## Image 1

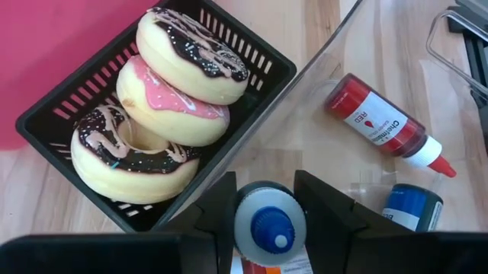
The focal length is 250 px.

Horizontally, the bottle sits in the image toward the right.
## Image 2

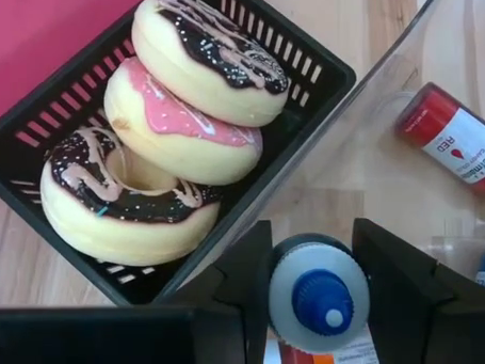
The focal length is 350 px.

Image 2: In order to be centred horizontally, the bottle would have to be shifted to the left.
